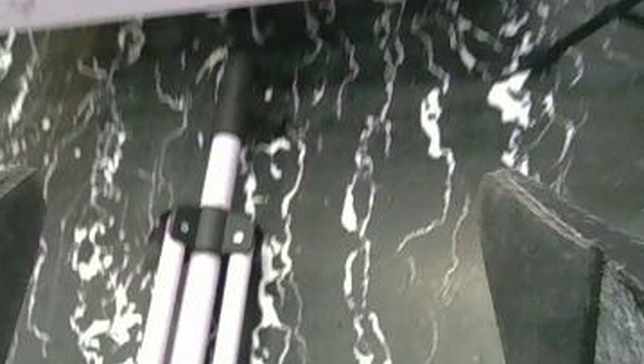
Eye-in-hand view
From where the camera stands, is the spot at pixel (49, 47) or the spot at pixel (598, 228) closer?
the spot at pixel (598, 228)

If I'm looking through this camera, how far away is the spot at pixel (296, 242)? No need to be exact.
50 cm

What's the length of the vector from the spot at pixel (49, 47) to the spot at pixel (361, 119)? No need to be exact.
30 cm

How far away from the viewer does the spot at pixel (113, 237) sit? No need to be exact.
54 cm

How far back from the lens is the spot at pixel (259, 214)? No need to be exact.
52 cm

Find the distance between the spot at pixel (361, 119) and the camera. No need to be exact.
54 cm

